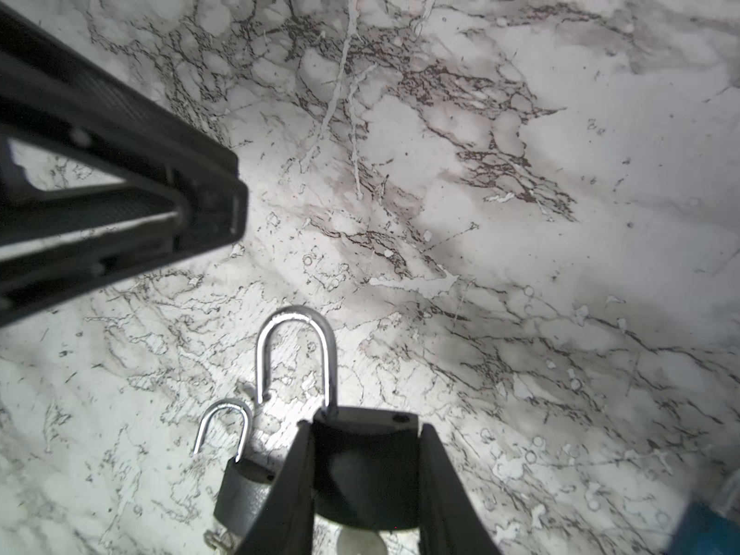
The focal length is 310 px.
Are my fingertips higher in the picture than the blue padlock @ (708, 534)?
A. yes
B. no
A

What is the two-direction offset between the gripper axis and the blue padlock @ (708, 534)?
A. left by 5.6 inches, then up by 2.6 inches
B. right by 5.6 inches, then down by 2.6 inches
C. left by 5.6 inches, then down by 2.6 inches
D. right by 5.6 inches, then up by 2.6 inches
B

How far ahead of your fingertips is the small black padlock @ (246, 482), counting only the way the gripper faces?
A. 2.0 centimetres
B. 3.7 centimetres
B

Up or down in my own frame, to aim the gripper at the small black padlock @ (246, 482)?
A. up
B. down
B

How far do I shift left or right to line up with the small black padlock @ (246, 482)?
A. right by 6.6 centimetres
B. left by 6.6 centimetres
B

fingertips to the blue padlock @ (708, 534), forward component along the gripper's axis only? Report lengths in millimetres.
6 millimetres

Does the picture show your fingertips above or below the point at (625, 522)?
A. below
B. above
B

